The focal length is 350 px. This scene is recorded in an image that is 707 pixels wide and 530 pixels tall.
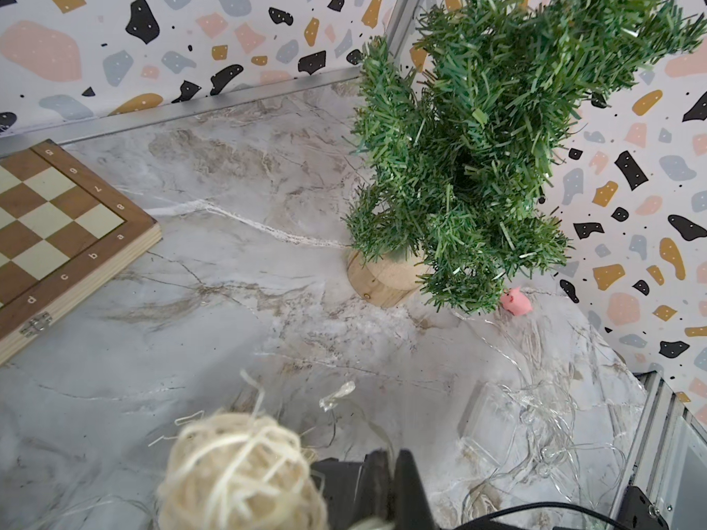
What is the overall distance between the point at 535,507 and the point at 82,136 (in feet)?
2.10

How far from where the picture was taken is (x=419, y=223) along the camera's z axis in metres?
0.24

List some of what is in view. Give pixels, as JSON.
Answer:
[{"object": "string light", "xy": [240, 485]}]

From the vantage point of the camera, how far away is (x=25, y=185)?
339 millimetres

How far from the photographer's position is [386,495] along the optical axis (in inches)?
2.83

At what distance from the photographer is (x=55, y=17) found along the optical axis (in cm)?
35.5

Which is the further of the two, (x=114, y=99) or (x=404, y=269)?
(x=114, y=99)

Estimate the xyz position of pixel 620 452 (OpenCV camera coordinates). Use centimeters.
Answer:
(38.4, 25.2, 44.9)

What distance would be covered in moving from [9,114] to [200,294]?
0.830 feet

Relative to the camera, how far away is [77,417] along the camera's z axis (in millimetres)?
303

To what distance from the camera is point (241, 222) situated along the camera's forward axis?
0.42m

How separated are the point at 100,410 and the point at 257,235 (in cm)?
20.4

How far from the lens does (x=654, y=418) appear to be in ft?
1.63

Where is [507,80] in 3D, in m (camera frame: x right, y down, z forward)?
(0.090, -0.100, 0.193)

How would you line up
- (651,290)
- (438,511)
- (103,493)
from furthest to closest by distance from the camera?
(651,290), (438,511), (103,493)

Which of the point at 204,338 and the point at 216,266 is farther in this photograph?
the point at 216,266

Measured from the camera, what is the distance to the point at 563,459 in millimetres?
417

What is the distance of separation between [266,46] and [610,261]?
0.61 meters
